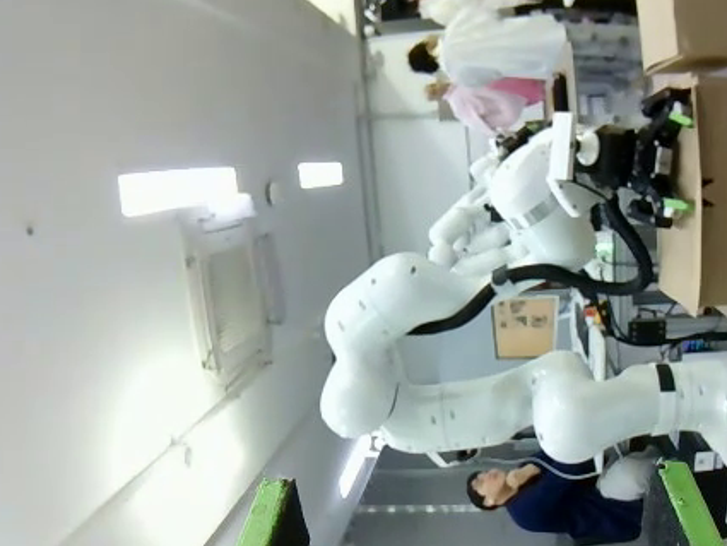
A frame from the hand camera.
**Find the depth of point 288,457. Reply in plain English.**
Looking through the camera, point 288,457 is about 3.65 m away.

**Find the depth of point 541,334. Reply in plain English.**
Looking through the camera, point 541,334 is about 3.51 m away.

**Find the depth of point 135,392. Reply in plain English.**
Looking through the camera, point 135,392 is about 2.35 m away.

**Find the depth of point 65,339. Reply in plain English.**
Looking through the camera, point 65,339 is about 2.00 m away.

**Find the depth of point 91,264. Reply in plain English.**
Looking through the camera, point 91,264 is about 2.18 m away.

**Find the depth of point 26,331. Reply in plain English.**
Looking through the camera, point 26,331 is about 1.82 m away.

**In this picture, how far from the camera is point 91,355? Reply in plain English.**
Seen from the camera, point 91,355 lies at a depth of 2.12 m.

**How far is point 135,392 away from point 288,457? Reply in plain English.**
distance from point 135,392 to point 288,457 is roughly 1.51 m

